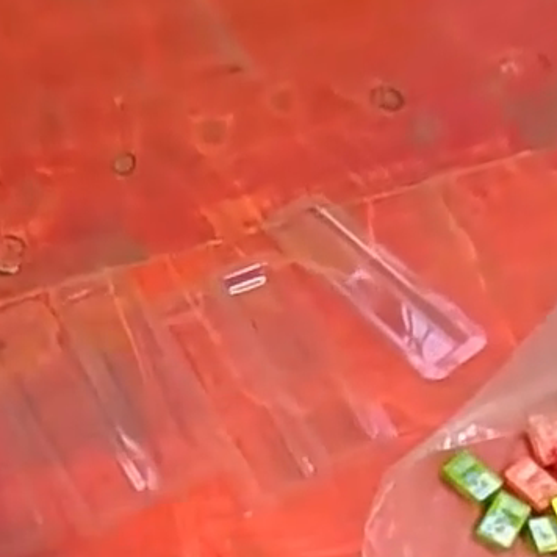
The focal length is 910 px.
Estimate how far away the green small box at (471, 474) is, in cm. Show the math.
Edge pixels: (447, 456), (493, 497)
Real size ≈ 3.0 cm
Size in pixels = √((493 - 447)² + (497 - 456)²) = 62 px
Depth = focal length × real size / size in pixels = 910 × 3.0 / 62 = 44.0 cm
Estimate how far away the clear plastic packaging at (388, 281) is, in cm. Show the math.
Edge pixels: (290, 207), (465, 365)
Real size ≈ 13.3 cm
Size in pixels = √((465 - 290)² + (365 - 207)²) = 236 px
Depth = focal length × real size / size in pixels = 910 × 13.3 / 236 = 51.3 cm
